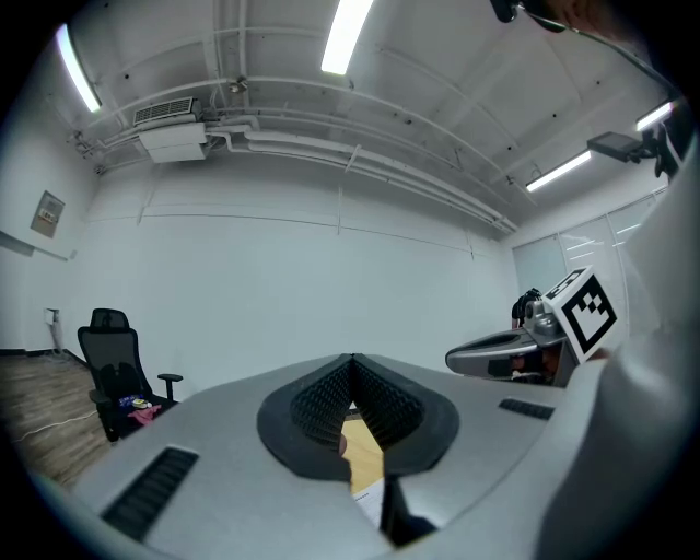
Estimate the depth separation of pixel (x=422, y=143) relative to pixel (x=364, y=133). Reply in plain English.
Roughly 0.46 meters.
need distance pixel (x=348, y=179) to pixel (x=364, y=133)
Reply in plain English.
Around 0.65 meters.
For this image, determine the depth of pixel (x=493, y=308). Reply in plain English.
2.59 meters or so.
